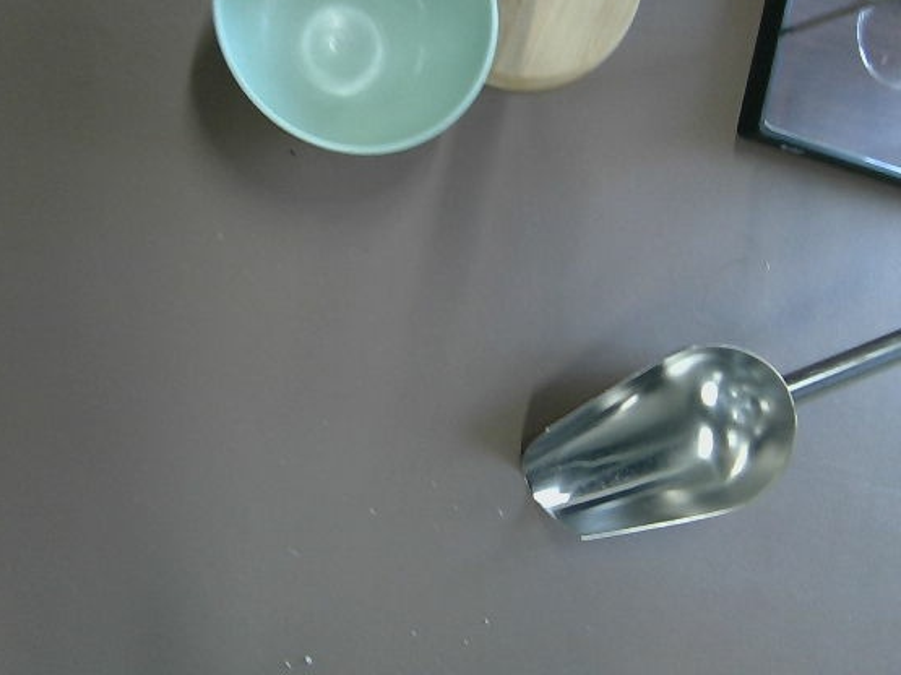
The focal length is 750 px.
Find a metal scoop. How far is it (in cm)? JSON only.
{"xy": [685, 438], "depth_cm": 42.7}
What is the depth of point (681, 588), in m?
0.457
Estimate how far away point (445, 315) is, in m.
0.418
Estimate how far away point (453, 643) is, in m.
0.424
